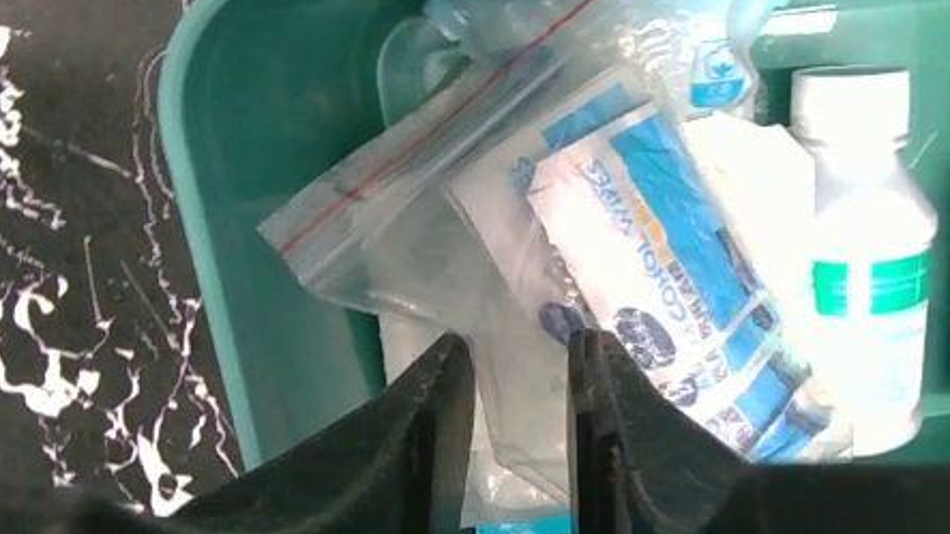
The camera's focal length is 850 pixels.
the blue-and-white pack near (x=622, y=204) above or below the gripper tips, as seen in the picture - above
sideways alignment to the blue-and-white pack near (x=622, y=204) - 2 centimeters to the right
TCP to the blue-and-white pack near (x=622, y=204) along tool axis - 3 centimeters
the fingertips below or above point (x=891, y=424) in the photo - above
